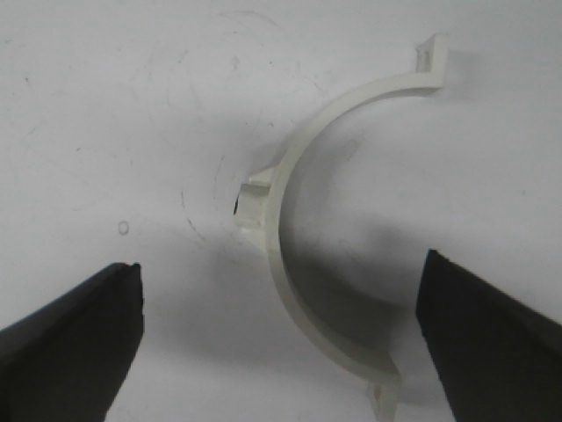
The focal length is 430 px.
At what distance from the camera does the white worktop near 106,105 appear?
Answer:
around 18.0cm
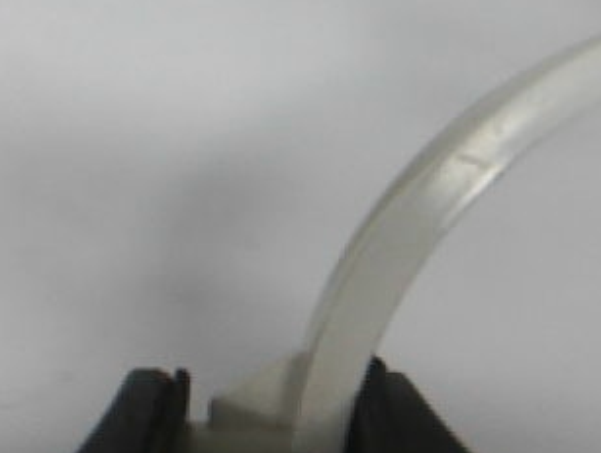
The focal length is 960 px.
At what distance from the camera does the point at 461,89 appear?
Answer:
around 22.5cm
